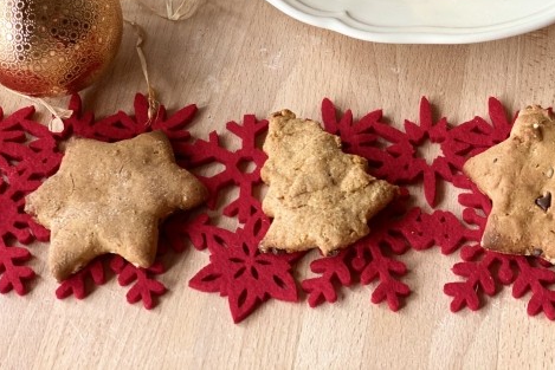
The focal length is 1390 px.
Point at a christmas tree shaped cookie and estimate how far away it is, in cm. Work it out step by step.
Location: (316, 188)
Edge pixels: (273, 114), (348, 245)
Span in the image = sqrt((348 - 273)**2 + (245 - 114)**2) = 151 px
True span ~ 6.6 cm
Distance = focal length * true span / span in the image = 1390 * 6.6 / 151 = 60.8 cm
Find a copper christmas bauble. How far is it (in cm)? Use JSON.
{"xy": [46, 21], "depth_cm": 62.9}
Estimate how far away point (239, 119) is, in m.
0.662
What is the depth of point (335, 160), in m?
0.622
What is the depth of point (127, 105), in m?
0.676
